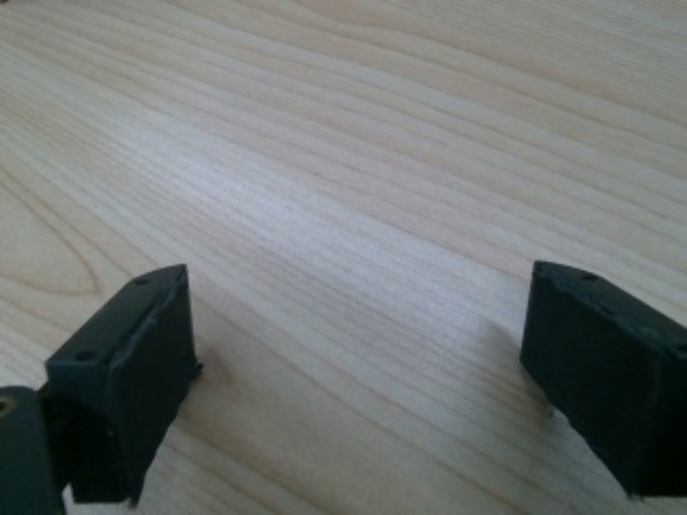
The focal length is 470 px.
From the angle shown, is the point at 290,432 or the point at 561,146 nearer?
the point at 290,432

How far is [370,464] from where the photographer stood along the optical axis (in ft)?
0.312

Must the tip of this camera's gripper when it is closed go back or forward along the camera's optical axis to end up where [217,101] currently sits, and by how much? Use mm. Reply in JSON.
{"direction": "forward", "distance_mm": 30}

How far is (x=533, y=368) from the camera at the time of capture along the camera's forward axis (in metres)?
0.103

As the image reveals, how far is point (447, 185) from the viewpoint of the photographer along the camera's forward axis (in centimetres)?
13.0

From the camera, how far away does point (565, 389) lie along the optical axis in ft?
0.260

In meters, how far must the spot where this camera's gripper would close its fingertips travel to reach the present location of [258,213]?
0.033

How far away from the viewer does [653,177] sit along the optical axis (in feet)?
0.439

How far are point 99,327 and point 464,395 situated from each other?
74mm

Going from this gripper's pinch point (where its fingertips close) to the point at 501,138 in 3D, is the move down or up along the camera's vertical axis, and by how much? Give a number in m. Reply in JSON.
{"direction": "up", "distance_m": 0.042}

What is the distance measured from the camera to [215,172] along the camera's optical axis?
12.9cm

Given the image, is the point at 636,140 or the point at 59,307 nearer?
the point at 59,307

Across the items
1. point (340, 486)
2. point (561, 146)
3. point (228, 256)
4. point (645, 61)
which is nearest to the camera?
point (340, 486)

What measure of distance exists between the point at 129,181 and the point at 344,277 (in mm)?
66

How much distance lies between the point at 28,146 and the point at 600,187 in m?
0.163

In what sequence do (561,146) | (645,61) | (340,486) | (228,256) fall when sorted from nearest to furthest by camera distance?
(340,486)
(228,256)
(561,146)
(645,61)

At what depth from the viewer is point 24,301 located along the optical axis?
0.108 meters

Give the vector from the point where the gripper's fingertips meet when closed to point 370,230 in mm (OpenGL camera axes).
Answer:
(4, 13, -9)

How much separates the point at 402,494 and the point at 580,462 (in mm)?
37

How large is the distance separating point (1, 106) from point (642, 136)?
19.5 cm

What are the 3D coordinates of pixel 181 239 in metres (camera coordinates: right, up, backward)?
(-0.042, 0.005, -0.118)

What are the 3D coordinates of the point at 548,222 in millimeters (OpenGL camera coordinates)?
(53, 9, -125)

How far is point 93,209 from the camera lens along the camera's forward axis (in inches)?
4.77

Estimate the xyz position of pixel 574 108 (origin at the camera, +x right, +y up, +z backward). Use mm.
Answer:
(71, 46, -146)

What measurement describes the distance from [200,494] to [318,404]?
0.096 ft

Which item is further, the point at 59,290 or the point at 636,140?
the point at 636,140

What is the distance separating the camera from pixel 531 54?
158 mm
